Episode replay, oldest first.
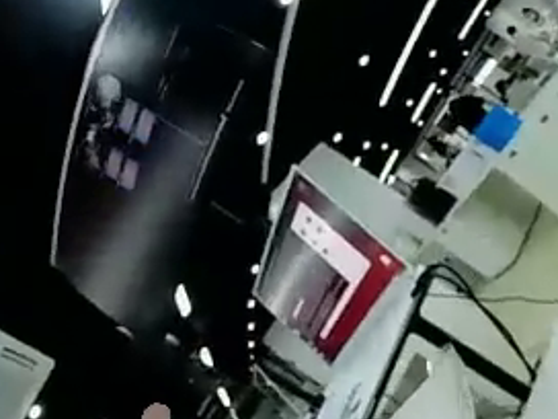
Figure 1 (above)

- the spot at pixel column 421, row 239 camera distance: 4.4 m.
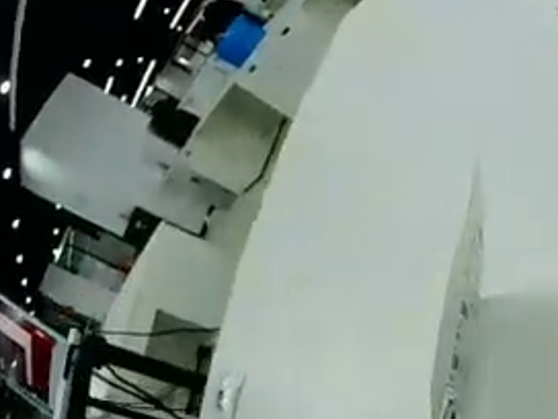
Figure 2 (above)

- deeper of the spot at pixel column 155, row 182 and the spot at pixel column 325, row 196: The spot at pixel column 155, row 182.
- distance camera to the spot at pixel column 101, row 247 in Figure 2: 5.5 m.
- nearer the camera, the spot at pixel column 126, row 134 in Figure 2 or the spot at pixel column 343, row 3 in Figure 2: The spot at pixel column 343, row 3 in Figure 2.
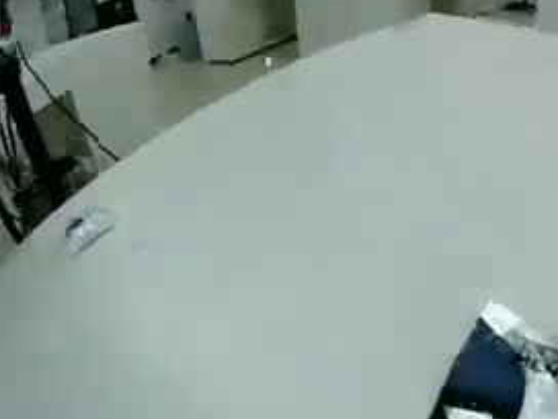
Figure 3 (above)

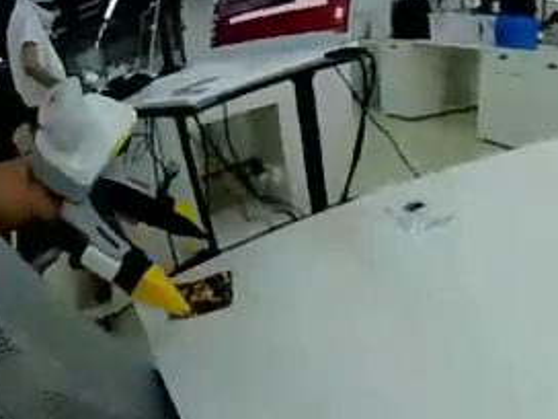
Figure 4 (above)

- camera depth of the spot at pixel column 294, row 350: 0.3 m.
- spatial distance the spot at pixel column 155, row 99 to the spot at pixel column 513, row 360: 0.5 m.
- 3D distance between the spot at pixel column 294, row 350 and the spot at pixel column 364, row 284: 0.1 m.
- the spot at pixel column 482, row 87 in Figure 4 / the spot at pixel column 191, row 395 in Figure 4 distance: 3.1 m.
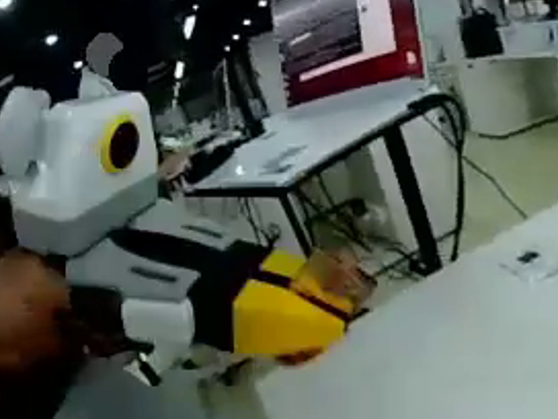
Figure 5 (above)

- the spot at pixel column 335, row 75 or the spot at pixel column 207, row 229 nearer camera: The spot at pixel column 207, row 229.
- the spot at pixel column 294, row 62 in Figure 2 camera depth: 2.7 m.
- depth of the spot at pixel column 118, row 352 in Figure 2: 0.7 m.
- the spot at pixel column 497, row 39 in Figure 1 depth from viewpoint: 5.5 m.
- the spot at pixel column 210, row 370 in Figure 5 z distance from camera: 1.9 m.
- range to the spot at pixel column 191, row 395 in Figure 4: 0.3 m.
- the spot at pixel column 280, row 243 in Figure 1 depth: 0.8 m.
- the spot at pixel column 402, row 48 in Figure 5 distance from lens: 0.5 m.
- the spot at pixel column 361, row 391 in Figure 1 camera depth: 0.5 m.
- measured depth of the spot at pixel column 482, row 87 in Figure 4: 2.8 m.
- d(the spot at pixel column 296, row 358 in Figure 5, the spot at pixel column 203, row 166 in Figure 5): 0.5 m.
